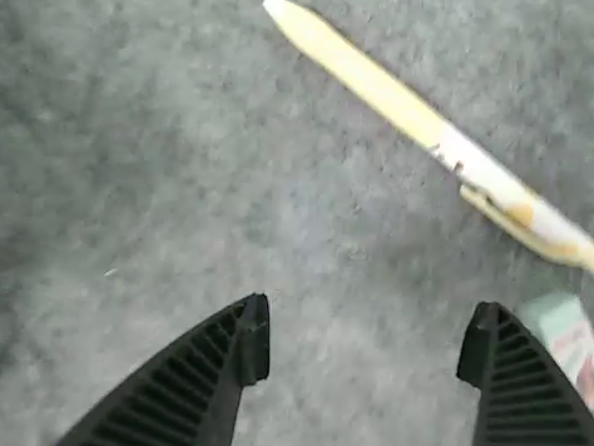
In camera coordinates, point <159, 414> has a depth of 9 centimeters.
In camera coordinates, point <468, 276> has a depth of 19 centimeters.
In camera coordinates, point <244, 427> has a depth of 19 centimeters.
In camera coordinates, point <65, 89> has a depth of 18 centimeters.
In camera coordinates, point <167, 65> has a depth of 18 centimeters.
In camera coordinates, point <21, 64> has a depth of 18 centimeters.
Judging by eye, point <558, 222> is 18 centimeters from the camera.
